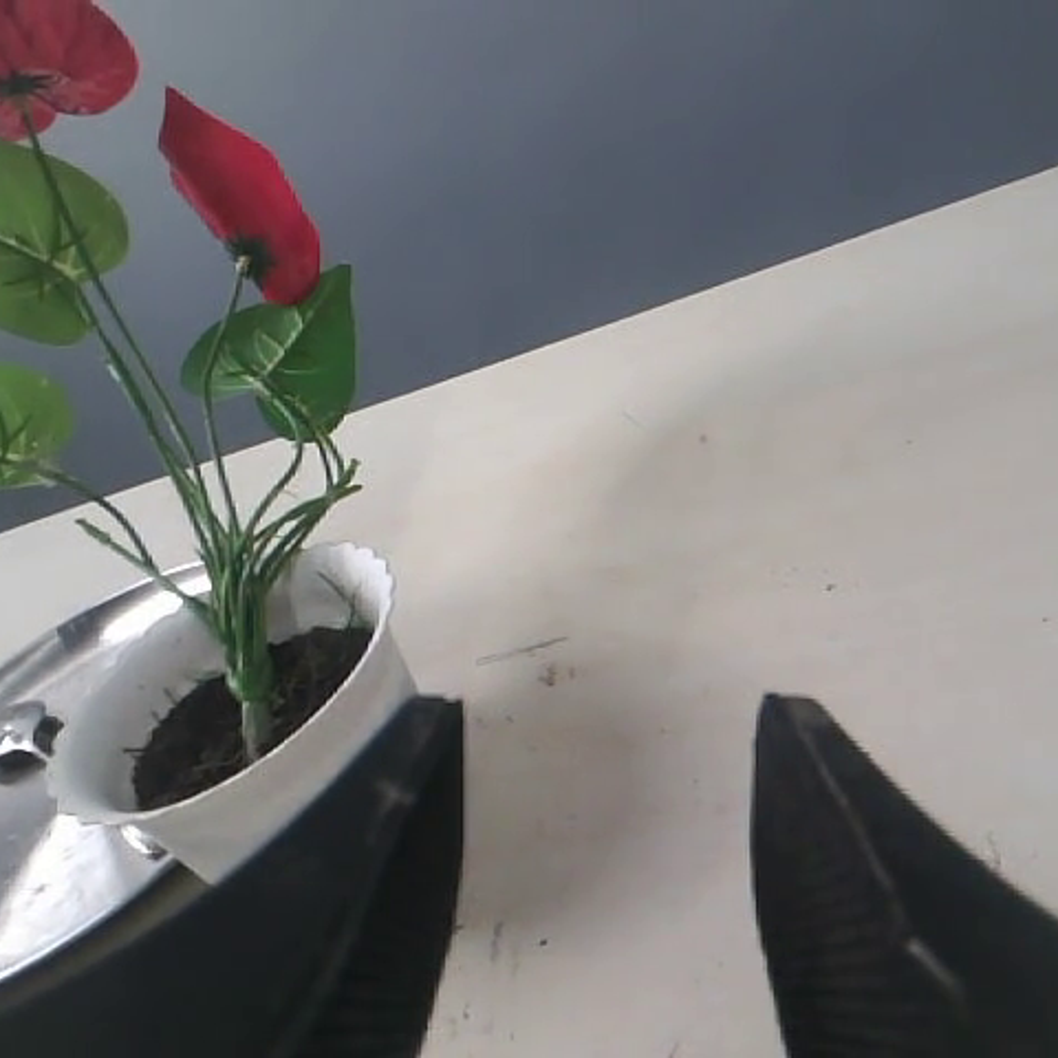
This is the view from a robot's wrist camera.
### If I push the flower at column 230, row 177 from its left side, will it move away from the centre or toward the centre of the photo?
toward the centre

### If arms enter from the left and right edges of the photo and the nearer arm always does the grasp, should the left arm take the flower at column 230, row 177?
yes

